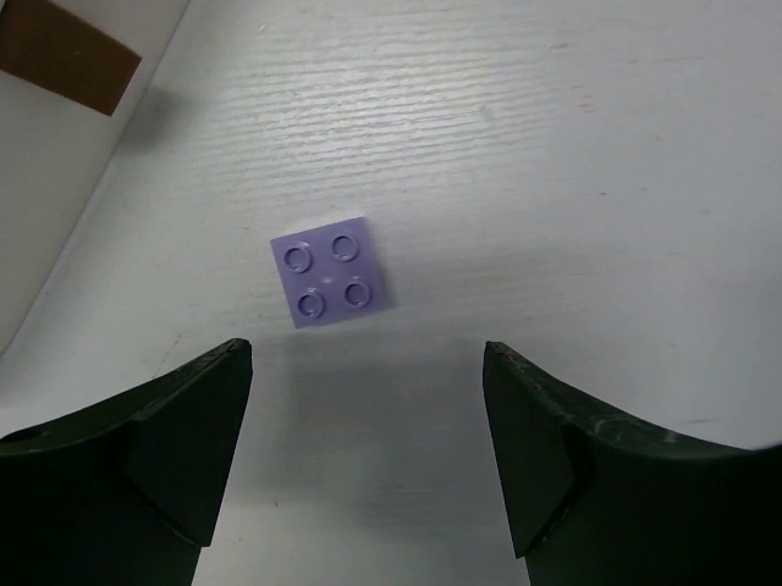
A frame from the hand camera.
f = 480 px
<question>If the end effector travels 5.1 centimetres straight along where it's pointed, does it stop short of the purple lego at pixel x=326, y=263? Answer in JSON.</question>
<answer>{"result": false}</answer>
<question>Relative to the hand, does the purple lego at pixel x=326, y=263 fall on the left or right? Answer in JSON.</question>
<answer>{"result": "left"}</answer>
